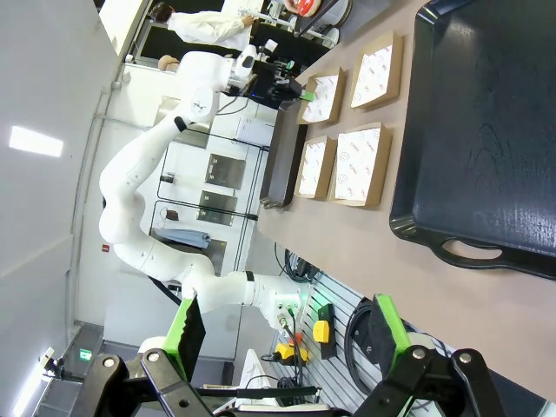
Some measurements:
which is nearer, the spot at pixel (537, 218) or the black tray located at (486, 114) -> spot at pixel (537, 218)
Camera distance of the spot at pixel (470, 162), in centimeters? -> 32.6
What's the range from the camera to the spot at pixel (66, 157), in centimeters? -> 263.6
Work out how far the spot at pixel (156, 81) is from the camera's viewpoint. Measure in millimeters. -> 3615
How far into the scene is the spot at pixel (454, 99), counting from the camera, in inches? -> 14.1
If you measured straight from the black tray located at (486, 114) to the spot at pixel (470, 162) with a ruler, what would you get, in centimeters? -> 6.4
